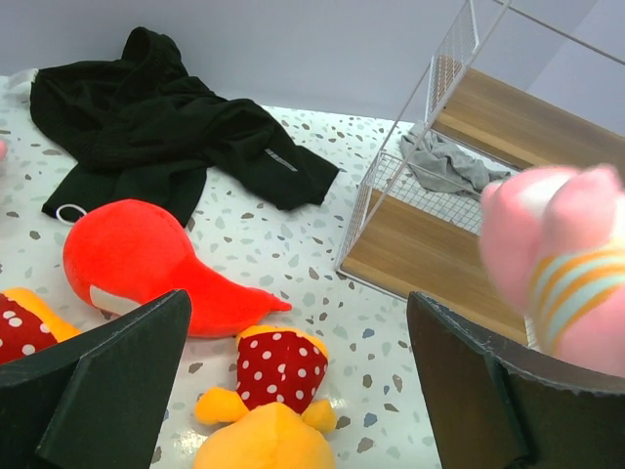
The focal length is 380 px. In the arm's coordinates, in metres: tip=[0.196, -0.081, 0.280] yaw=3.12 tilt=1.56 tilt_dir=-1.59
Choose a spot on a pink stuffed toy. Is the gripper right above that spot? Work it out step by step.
Pink stuffed toy: at (552, 239)
Going straight down, the gripper lands at: (225, 436)
Offset right in the image ~ 0.131 m
Offset up in the image ~ 0.050 m
Image right, in the arm's axes = (cos(yaw), sin(yaw)) = (cos(3.12), sin(3.12)) = (-1.000, 0.022)
Image up, in the arm's axes = (-sin(yaw), cos(yaw)) = (-0.022, -1.000)
Move = offset right * image right + offset up * image up = 0.131 * (-1.000, 0.022) + 0.050 * (-0.022, -1.000) = (-0.132, -0.047) m
Goal = tip + move = (0.196, -0.081) + (-0.132, -0.047) = (0.064, -0.128) m
Distance to move = sqrt((-0.132)**2 + (-0.047)**2) = 0.140 m
Lined up (within 0.02 m)? 0.140 >= 0.02, so no
